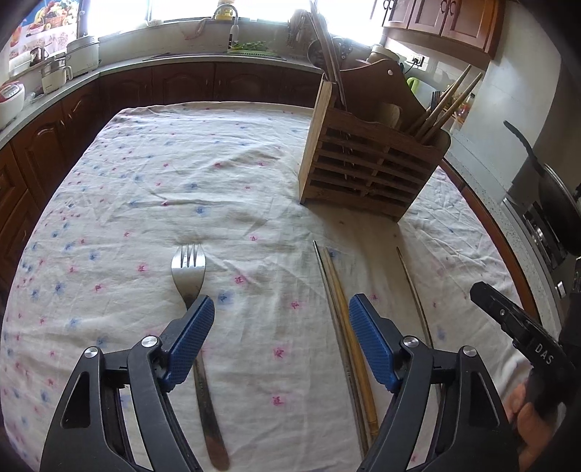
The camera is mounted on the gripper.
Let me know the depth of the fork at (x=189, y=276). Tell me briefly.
16.0 centimeters or so.
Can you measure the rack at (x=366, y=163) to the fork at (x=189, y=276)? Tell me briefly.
Roughly 19.7 centimeters.
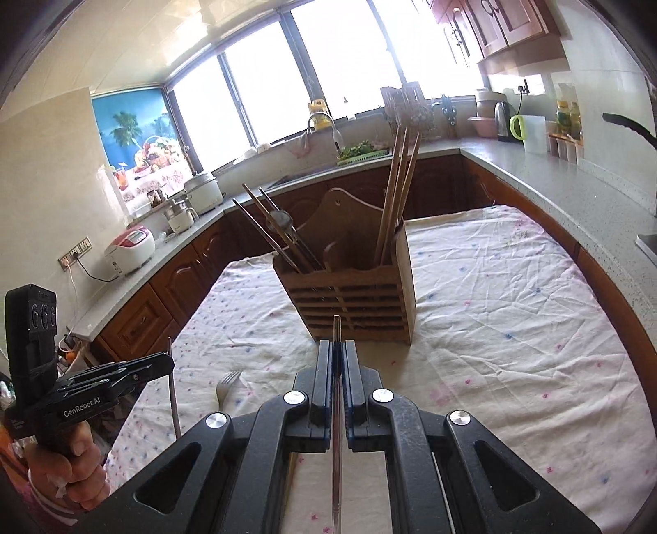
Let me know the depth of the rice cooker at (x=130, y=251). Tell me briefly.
100.2 centimeters or so.
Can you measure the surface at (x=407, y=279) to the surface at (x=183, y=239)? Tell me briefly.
Roughly 132.3 centimeters.
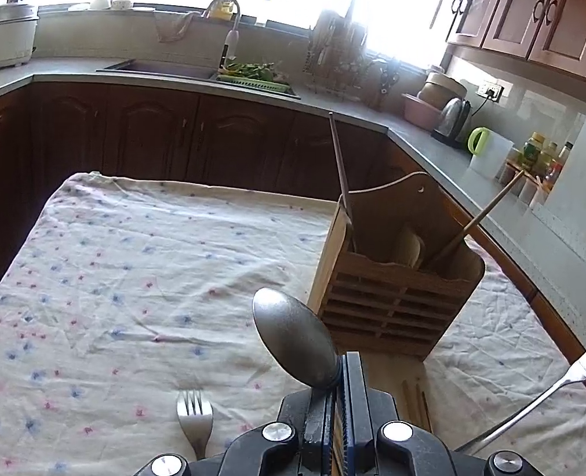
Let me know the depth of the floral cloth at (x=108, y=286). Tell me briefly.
34.9 centimeters or so.
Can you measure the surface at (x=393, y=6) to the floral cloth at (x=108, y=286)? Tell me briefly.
Roughly 205.5 centimeters.
